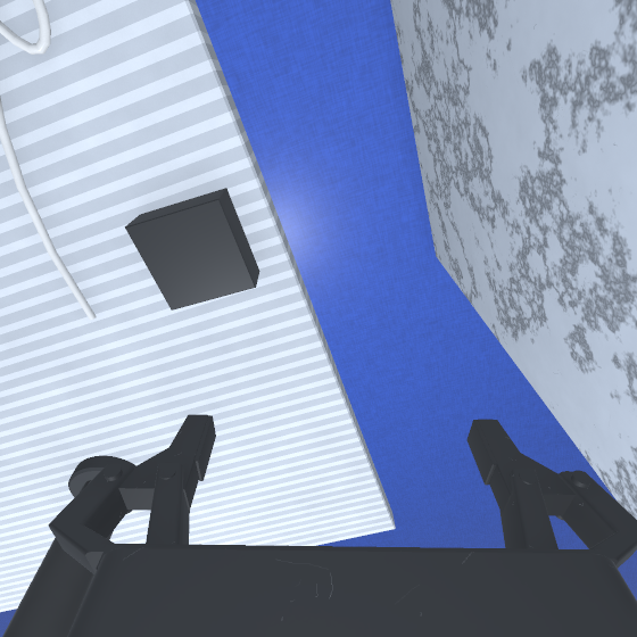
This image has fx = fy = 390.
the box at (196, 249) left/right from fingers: 107 mm to the left
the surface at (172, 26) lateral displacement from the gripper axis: 109 mm to the left
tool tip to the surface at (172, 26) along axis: 240 mm
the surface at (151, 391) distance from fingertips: 364 mm
